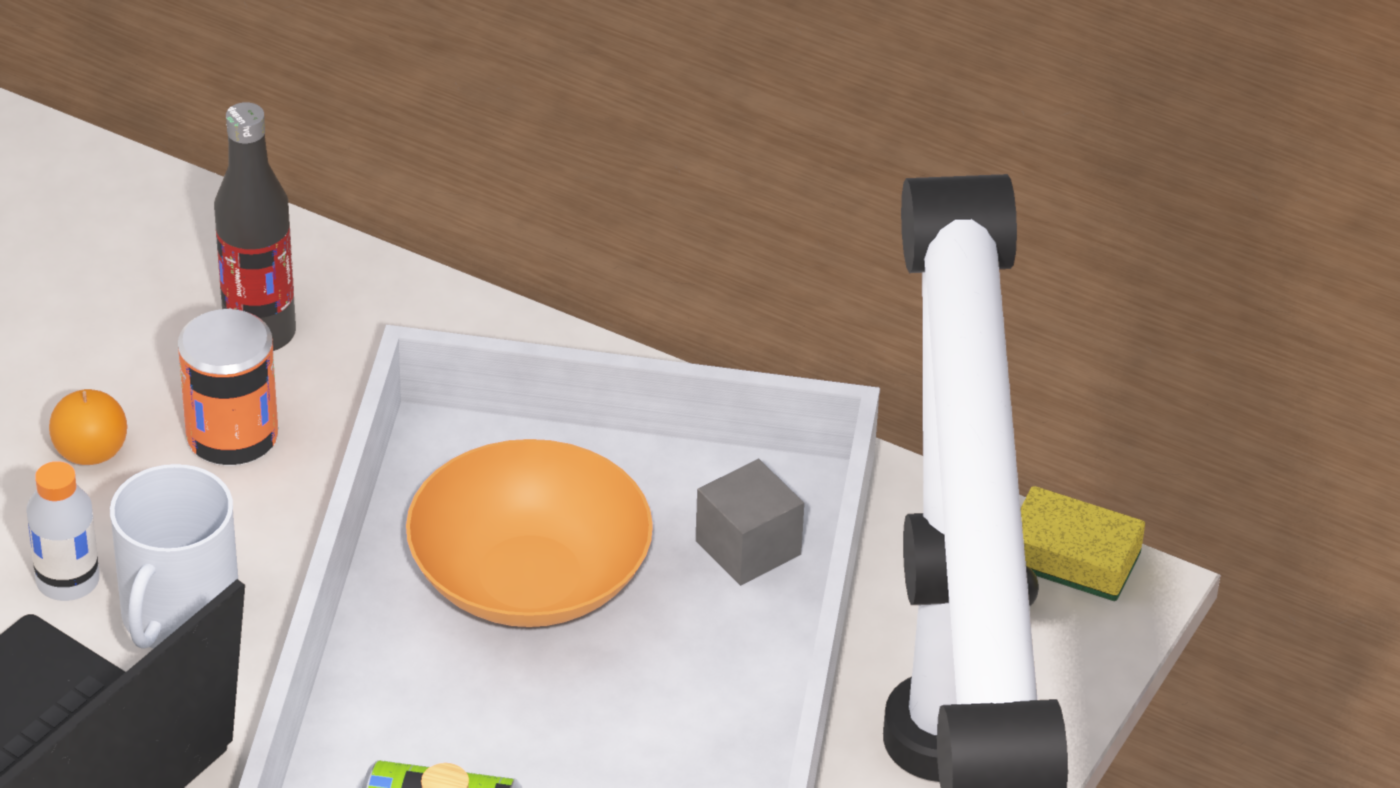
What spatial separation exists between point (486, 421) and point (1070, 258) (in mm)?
1400

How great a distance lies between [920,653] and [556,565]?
0.341 metres

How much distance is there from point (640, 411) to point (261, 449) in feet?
1.000

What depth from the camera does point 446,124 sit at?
4.644 m

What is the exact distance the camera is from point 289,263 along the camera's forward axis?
3.261 meters

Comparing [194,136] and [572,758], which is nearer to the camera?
[572,758]

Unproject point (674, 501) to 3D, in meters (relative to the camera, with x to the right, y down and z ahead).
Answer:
(-0.020, 0.085, 3.186)

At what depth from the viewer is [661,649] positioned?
307.1 cm

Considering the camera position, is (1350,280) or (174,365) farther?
(1350,280)

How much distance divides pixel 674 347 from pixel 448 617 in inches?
52.05

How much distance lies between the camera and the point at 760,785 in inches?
117.12

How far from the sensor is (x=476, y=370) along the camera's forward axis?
322.2 centimetres

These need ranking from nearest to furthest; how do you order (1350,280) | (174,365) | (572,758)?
(572,758), (174,365), (1350,280)

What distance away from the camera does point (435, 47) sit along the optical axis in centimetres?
474.6

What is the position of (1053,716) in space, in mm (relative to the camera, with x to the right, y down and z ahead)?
(218, 199, 2473)

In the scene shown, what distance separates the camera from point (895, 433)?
4.293 m

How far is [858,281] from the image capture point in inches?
175.86
